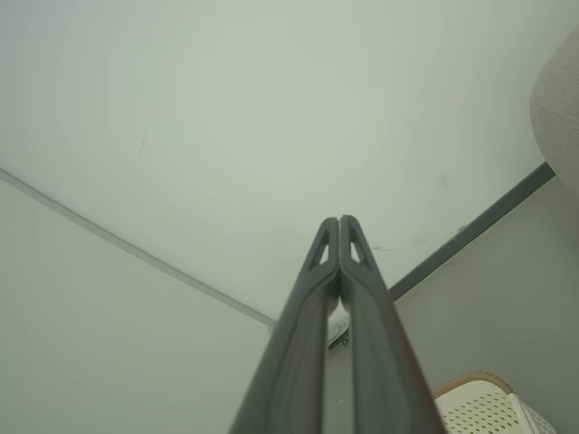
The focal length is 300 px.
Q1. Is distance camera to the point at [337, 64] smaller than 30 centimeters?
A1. No

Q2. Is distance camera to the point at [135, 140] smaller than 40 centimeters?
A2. No

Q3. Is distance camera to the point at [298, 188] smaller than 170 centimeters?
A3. Yes

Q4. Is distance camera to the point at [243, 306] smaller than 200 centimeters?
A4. Yes

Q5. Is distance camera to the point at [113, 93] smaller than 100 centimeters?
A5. Yes

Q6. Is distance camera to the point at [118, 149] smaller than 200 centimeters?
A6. Yes

